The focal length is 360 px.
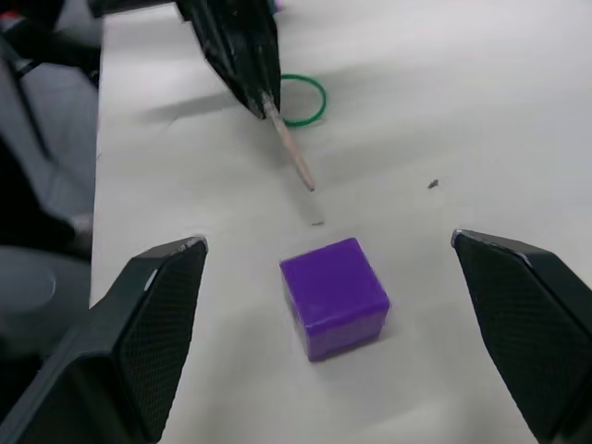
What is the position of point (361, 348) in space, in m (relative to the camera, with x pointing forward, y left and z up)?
(0.124, -0.022, -0.044)

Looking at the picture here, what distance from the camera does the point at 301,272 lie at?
11.4 centimetres

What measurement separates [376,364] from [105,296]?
0.088m

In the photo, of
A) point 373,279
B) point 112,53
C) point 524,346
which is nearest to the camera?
point 524,346

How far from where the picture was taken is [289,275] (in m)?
0.113

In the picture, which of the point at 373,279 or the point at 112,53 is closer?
the point at 373,279

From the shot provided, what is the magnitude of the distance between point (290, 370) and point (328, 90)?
156 mm

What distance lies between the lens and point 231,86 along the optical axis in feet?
0.542

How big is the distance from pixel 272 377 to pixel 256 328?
1.7cm

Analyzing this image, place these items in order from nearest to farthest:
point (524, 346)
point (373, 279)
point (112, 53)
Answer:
1. point (524, 346)
2. point (373, 279)
3. point (112, 53)

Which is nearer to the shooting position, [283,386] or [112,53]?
[283,386]

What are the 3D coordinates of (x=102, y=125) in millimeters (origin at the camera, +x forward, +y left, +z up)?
(209, 113, 55)

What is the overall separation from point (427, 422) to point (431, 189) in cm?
9.7

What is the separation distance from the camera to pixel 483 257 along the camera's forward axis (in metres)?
0.088

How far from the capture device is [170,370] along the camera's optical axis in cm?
7.5

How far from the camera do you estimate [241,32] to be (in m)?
0.157

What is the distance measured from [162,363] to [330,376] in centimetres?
6.6

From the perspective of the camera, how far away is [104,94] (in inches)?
8.91

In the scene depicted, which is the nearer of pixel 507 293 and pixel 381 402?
pixel 507 293

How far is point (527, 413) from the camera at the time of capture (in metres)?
0.072

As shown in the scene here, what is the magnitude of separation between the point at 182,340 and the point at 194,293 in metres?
0.014

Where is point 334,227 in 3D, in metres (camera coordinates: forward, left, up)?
(0.156, -0.016, -0.003)

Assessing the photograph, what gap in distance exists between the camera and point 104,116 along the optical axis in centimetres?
21.4
